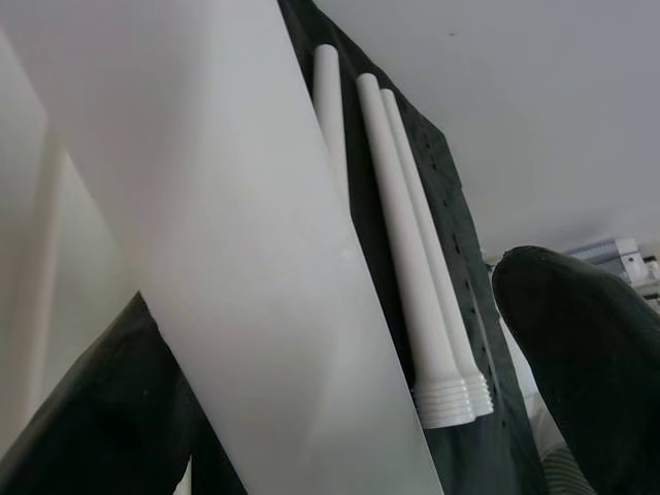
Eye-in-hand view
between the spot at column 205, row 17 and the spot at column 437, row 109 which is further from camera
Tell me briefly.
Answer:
The farther one is the spot at column 437, row 109.
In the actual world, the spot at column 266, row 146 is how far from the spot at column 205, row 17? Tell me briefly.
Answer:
~2.1 cm
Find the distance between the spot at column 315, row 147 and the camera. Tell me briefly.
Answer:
The spot at column 315, row 147 sits about 7.4 cm away.
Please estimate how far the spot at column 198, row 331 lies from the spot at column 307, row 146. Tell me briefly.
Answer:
My estimate is 3.5 cm.
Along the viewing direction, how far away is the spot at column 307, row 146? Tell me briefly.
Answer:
Depth: 7.2 cm.
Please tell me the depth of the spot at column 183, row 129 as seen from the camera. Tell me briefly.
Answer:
About 6.0 cm from the camera.
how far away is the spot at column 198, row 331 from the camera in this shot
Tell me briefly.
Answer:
I'd estimate 6.3 cm.
